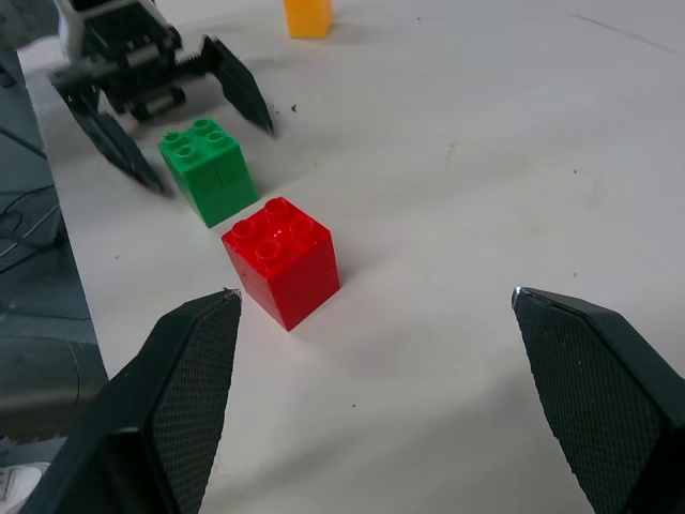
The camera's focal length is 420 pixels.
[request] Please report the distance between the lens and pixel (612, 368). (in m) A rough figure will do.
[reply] About 0.07 metres from the camera.
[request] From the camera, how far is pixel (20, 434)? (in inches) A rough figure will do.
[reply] Maybe 14 inches.
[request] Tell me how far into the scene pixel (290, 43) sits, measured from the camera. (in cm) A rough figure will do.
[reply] Somewhere near 33 centimetres.
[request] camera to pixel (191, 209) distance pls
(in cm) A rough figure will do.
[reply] I'd say 23 centimetres.
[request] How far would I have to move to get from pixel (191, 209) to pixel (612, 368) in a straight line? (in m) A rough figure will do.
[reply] The distance is about 0.21 metres.
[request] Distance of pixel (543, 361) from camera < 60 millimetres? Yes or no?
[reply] no
